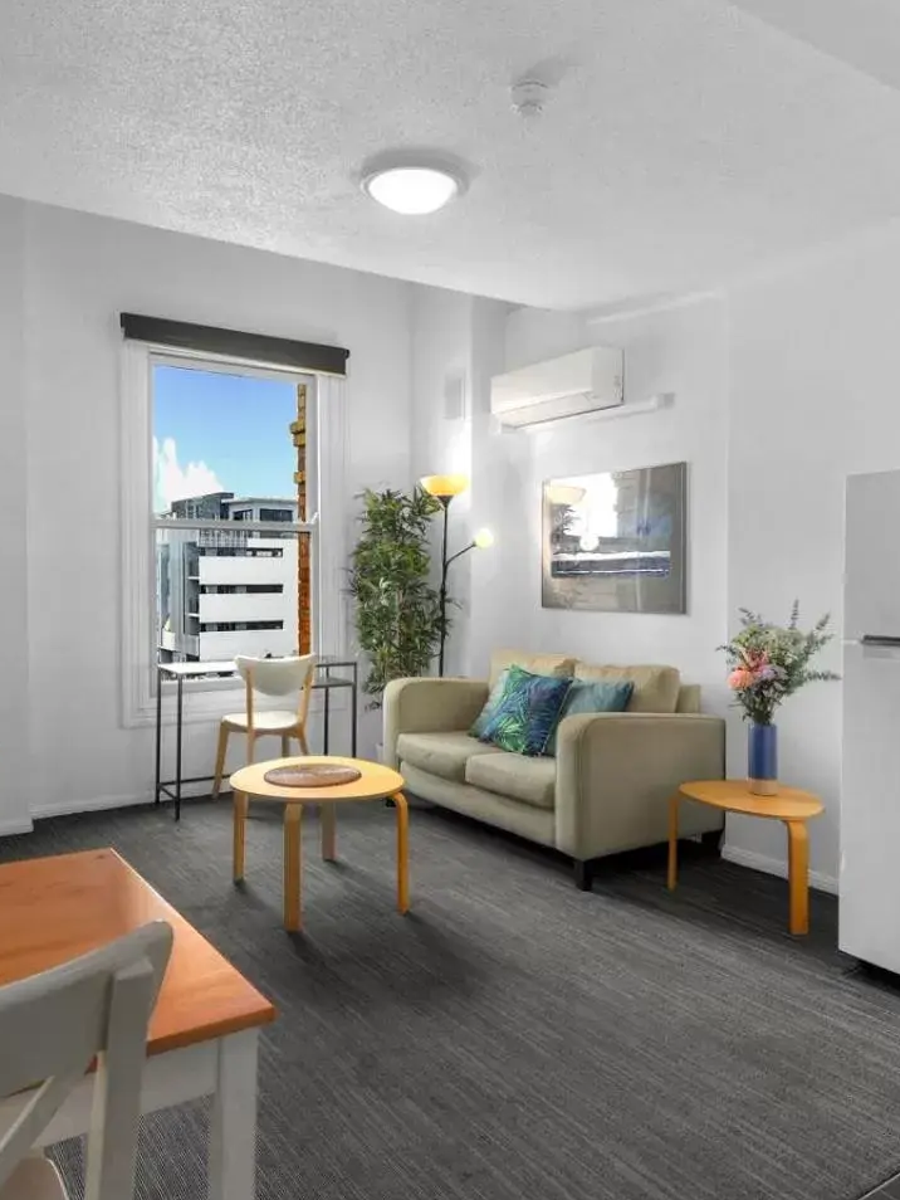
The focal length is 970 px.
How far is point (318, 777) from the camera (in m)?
3.809
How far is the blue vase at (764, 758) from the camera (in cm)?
375.6
